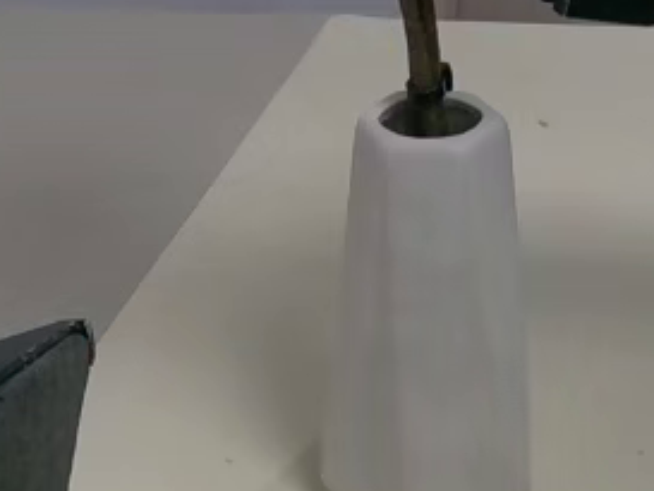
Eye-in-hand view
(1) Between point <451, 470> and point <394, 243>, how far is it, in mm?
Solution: Around 82 mm, point to point.
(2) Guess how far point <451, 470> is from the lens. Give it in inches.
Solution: I'd estimate 11.9 in.
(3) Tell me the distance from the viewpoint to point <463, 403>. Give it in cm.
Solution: The depth is 29.4 cm.
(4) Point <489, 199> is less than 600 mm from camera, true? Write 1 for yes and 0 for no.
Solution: 1
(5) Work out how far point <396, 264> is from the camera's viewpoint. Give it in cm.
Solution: About 27.4 cm from the camera.
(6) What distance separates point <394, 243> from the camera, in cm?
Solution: It's roughly 27.2 cm from the lens.
